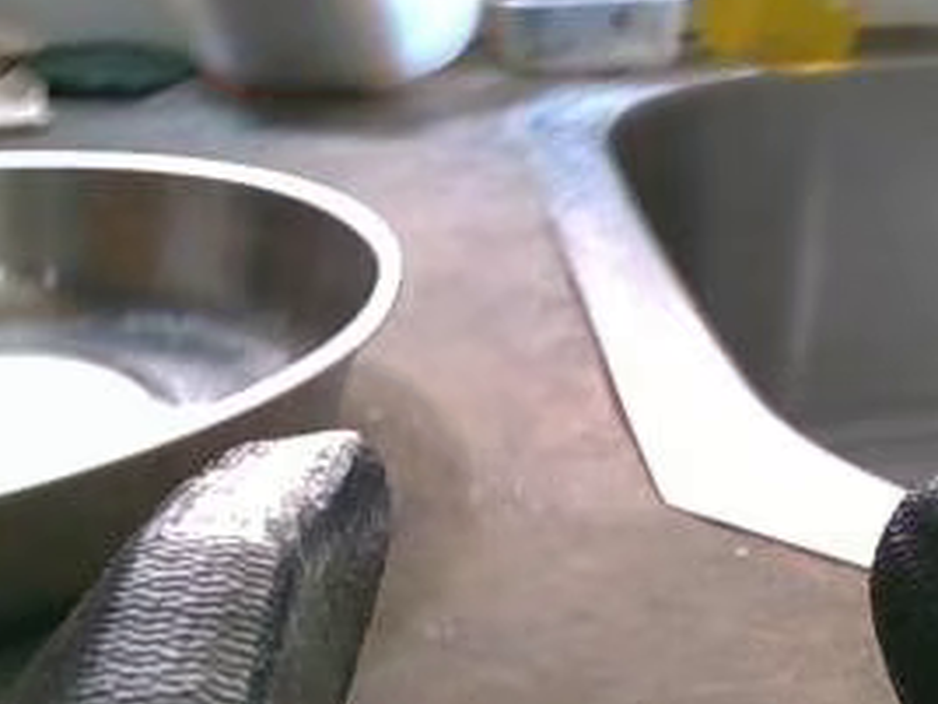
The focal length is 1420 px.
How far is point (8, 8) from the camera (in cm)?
65.6
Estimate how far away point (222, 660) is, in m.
0.07
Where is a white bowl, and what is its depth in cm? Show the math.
Location: (281, 22)
Opposite edges: (180, 16), (478, 13)
Span in the image = √((478 − 180)² + (16 − 13)²) = 298 px
Real span ≈ 12.0 cm
Depth = focal length × real span / span in the image = 1420 × 12.0 / 298 = 57.2 cm
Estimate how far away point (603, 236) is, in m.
0.40
